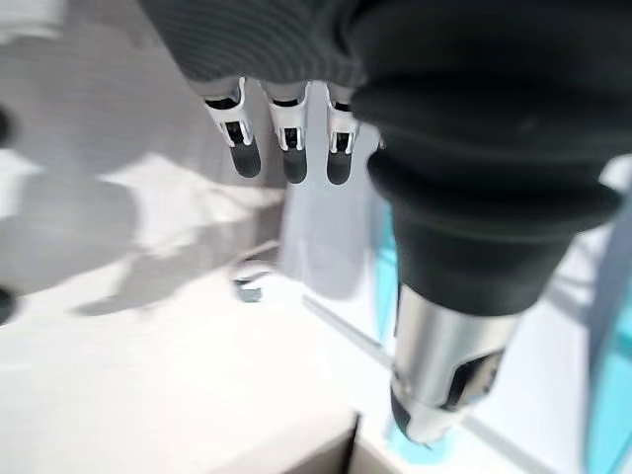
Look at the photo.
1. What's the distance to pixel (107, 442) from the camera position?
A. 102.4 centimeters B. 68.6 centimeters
B
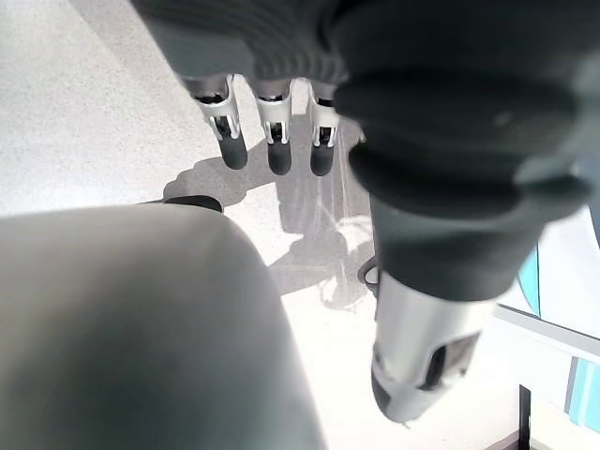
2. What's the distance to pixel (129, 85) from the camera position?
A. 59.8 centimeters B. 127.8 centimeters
A
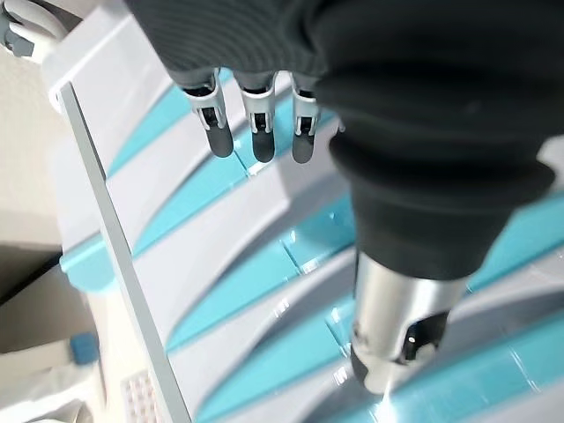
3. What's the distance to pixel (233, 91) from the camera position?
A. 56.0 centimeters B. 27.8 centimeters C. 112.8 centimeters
B
